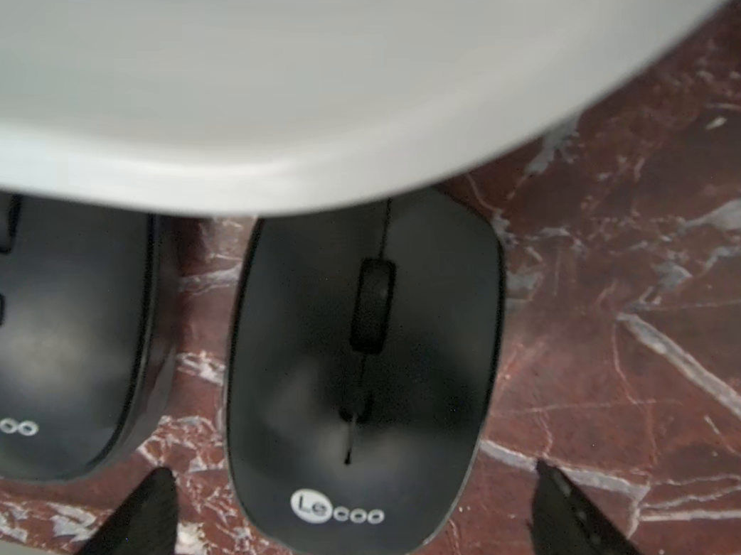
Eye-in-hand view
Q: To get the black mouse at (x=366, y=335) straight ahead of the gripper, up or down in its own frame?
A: The gripper should go up.
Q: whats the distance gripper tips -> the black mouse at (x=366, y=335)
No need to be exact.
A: I estimate 3 centimetres.
